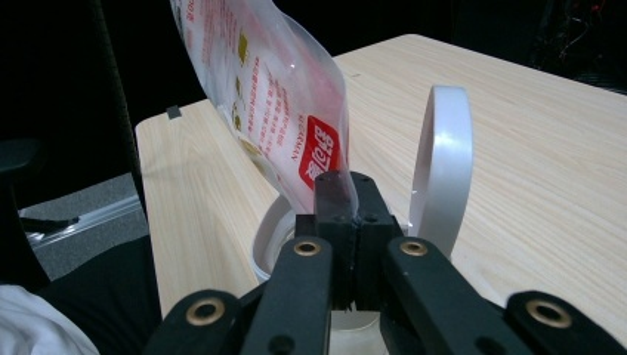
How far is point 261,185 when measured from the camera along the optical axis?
375 millimetres

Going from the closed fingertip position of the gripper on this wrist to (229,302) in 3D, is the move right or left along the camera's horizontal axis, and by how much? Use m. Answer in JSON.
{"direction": "left", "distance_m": 0.024}

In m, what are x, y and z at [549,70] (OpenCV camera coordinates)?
(1.121, -0.506, 1.512)

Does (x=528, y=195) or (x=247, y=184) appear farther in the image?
(x=247, y=184)

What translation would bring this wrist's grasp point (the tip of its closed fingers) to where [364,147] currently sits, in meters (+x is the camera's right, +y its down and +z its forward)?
(0.056, -0.044, 0.293)

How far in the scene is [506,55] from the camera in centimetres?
140.0

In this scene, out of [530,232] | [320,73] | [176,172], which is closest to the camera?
[320,73]

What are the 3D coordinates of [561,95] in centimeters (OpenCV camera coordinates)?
(33.9, -11.2, 43.6)

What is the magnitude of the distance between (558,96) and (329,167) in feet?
1.538

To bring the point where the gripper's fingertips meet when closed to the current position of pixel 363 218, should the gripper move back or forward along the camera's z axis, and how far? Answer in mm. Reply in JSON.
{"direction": "back", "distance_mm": 28}

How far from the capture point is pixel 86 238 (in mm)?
1214

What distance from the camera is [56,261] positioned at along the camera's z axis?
3.780ft

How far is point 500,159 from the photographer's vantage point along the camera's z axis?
0.355m

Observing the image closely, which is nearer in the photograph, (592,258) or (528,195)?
(592,258)

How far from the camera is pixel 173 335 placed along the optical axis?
50 mm

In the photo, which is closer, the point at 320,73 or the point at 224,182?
the point at 320,73

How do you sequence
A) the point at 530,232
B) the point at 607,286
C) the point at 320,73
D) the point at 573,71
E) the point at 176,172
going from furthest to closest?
the point at 573,71, the point at 176,172, the point at 530,232, the point at 607,286, the point at 320,73

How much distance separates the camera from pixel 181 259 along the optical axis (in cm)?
30.7

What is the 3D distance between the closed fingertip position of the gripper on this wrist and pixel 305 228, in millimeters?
25

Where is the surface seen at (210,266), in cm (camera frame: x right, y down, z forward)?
(-9.4, 8.3, 29.5)

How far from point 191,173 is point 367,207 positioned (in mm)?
364

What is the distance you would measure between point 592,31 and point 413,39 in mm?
1435

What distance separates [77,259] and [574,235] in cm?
140.0

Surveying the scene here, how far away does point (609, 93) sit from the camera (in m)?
0.423

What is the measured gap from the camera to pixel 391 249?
7.2cm

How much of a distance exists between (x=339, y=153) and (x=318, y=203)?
23 mm

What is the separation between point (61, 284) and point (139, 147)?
0.204 m
